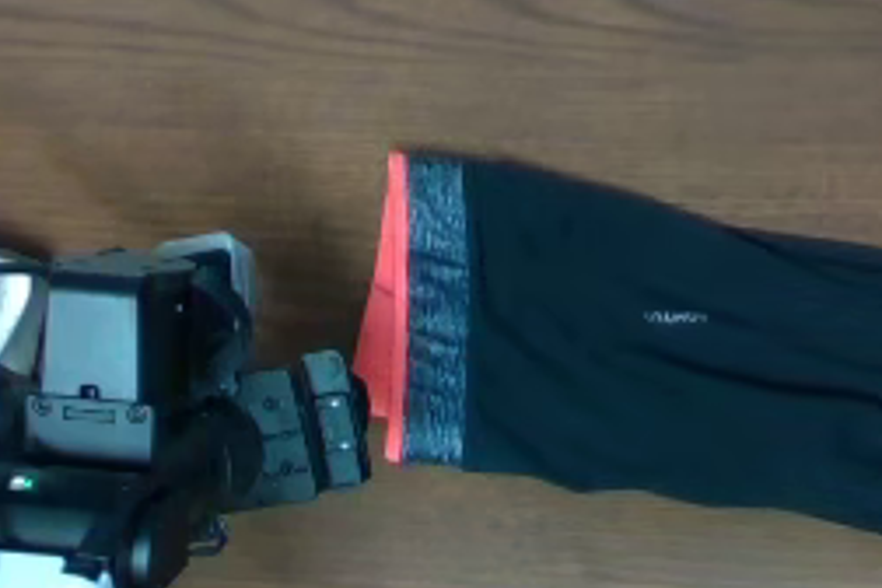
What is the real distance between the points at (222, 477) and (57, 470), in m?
0.120
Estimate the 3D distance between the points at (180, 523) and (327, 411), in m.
0.142
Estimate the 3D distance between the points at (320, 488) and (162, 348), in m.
0.133
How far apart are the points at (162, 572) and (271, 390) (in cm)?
14.9
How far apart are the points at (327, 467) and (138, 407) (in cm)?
15.2
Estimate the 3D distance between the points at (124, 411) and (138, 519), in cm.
5.3
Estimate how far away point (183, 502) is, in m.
0.631
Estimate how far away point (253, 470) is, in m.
0.744
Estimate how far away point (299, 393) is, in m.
0.741
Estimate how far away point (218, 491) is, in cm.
70.8
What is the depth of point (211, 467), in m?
0.697
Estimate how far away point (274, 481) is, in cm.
74.9
